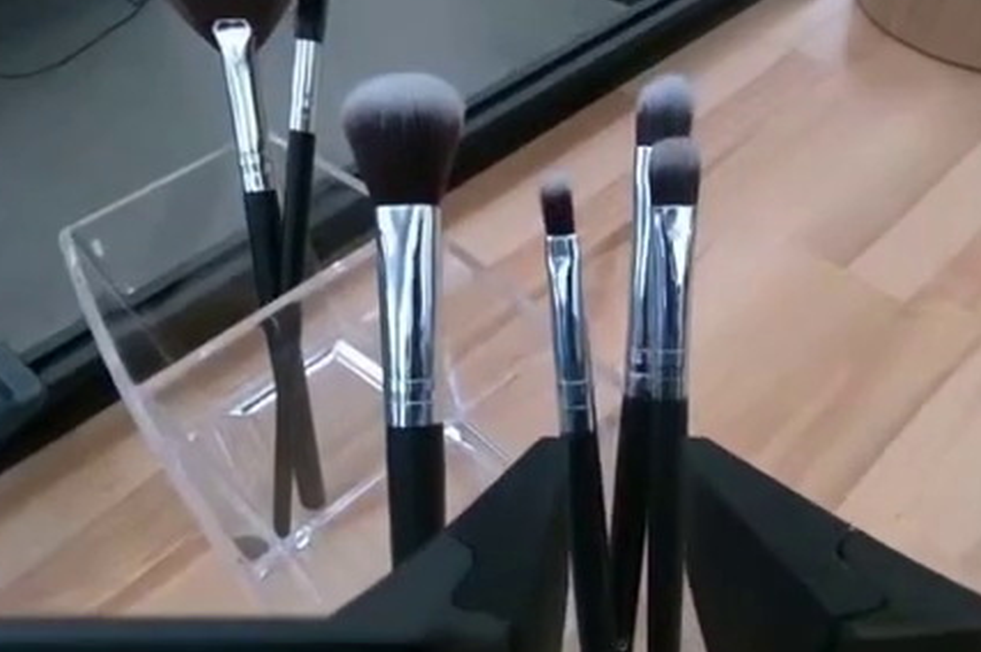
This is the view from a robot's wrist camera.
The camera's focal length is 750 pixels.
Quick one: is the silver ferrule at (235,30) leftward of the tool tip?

yes

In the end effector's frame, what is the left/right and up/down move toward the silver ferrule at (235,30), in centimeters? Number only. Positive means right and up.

-8.6, 6.6

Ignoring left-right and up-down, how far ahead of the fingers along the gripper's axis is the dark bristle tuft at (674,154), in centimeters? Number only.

2.2

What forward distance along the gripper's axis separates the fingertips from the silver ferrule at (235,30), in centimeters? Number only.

9.0

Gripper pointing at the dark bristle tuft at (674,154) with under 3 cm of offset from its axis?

no

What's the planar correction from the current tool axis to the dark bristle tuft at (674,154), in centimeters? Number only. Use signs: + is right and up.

0.7, 4.4

